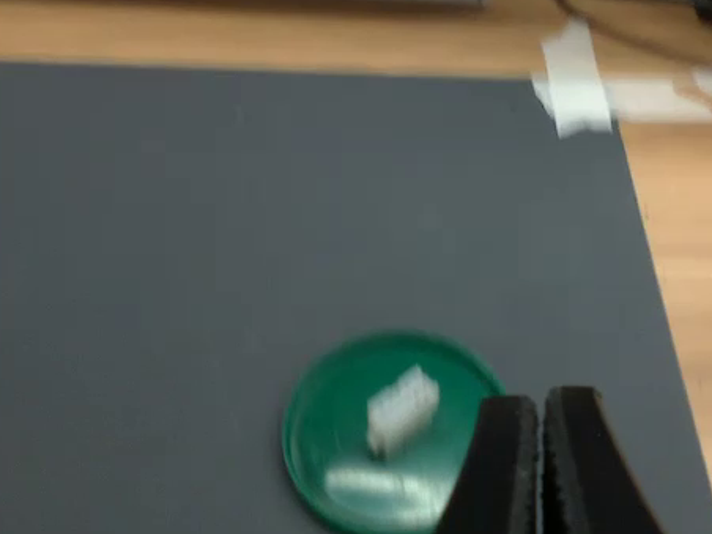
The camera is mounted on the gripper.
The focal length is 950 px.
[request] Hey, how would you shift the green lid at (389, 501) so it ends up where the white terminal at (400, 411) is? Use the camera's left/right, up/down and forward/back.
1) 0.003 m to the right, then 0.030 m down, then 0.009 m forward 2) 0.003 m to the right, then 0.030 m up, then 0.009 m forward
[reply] 2
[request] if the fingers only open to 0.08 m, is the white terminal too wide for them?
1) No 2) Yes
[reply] 1
